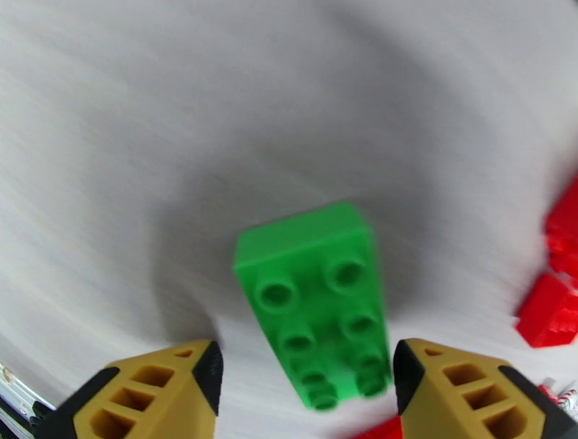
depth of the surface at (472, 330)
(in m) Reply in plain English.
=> The z-distance from the camera to the surface at (472, 330) is 0.108 m.
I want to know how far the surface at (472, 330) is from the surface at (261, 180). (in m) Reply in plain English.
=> The distance from the surface at (472, 330) to the surface at (261, 180) is 0.108 m.
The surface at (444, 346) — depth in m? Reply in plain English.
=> The surface at (444, 346) lies at roughly 0.077 m from the camera.
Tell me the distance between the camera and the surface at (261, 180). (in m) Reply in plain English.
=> The surface at (261, 180) has a depth from the camera of 0.076 m.
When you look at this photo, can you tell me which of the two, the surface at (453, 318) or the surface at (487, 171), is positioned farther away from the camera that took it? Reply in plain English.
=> Depth comparison of the surface at (453, 318) and the surface at (487, 171): the farther is the surface at (453, 318).
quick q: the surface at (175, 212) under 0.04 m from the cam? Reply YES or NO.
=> NO
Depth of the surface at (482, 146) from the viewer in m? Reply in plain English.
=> From the viewpoint of this photo, the surface at (482, 146) is 0.079 m away.
